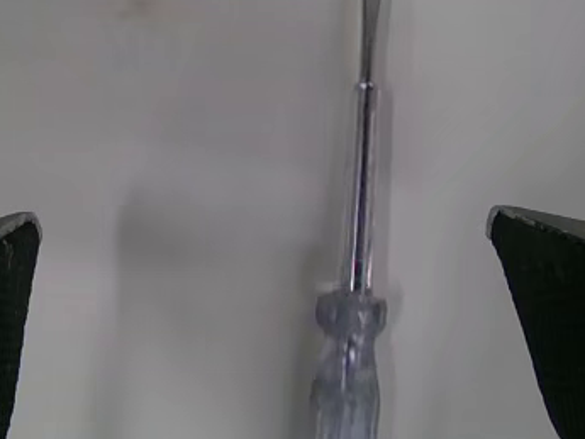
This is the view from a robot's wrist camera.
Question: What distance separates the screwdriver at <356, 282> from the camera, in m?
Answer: 0.128m

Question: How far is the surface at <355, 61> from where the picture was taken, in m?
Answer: 0.128m

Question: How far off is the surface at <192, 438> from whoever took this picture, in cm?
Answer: 12.6cm

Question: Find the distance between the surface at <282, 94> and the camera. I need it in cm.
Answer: 12.6cm

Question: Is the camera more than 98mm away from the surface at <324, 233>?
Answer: yep

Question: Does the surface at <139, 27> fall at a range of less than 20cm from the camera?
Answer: yep

